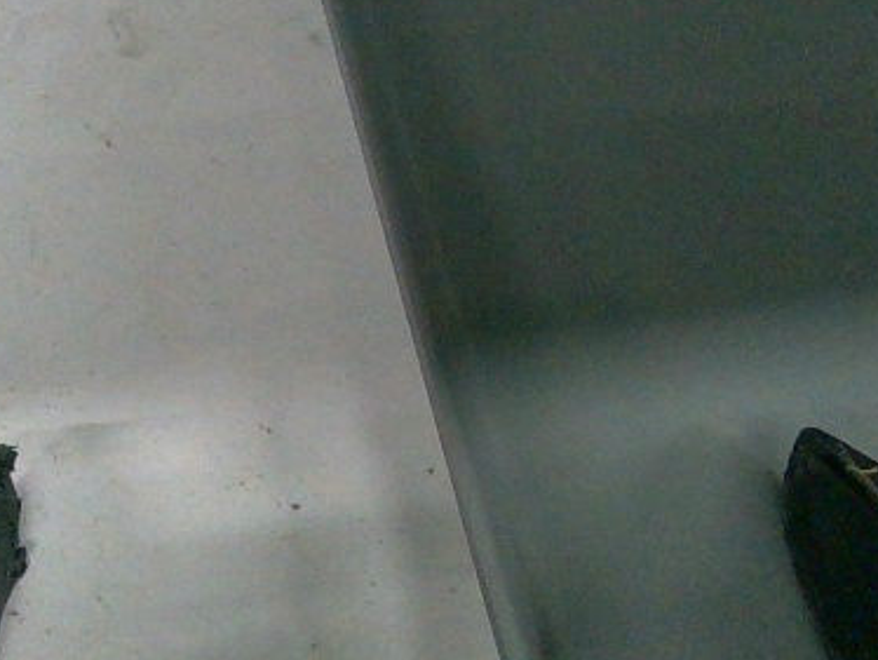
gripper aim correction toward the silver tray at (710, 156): right 49 mm, up 16 mm
